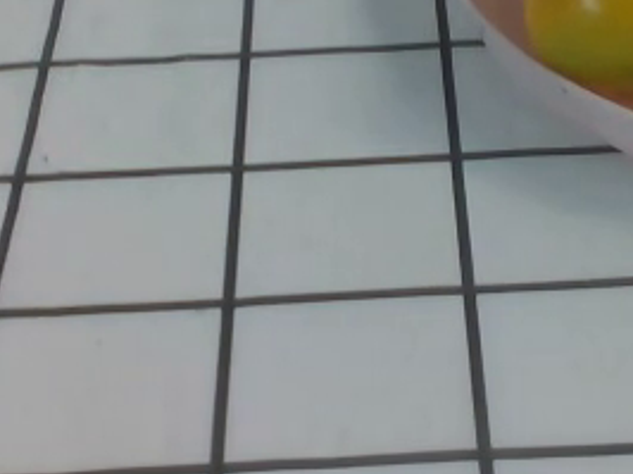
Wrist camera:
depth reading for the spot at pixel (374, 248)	300 mm
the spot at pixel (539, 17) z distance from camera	313 mm
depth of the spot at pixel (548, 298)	286 mm
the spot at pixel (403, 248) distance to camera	299 mm
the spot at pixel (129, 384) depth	279 mm
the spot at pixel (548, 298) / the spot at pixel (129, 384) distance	83 mm
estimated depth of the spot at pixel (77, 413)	275 mm
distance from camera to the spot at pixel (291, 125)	329 mm
